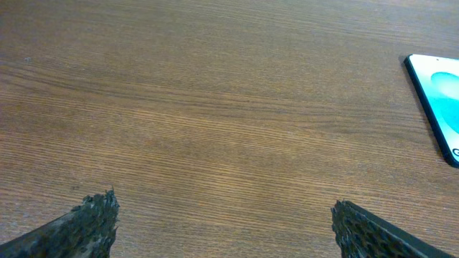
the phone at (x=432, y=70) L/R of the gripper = Right.
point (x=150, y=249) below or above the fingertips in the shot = Below.
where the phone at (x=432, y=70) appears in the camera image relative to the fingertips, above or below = Above.
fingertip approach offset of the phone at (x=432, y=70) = 21.6cm.
